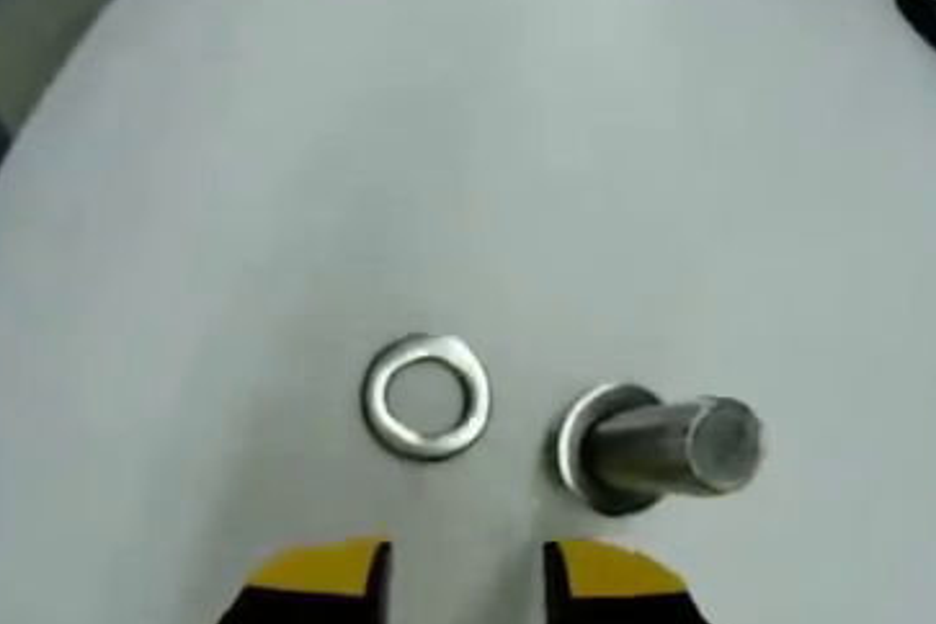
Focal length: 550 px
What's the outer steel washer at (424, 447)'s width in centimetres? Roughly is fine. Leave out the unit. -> 3
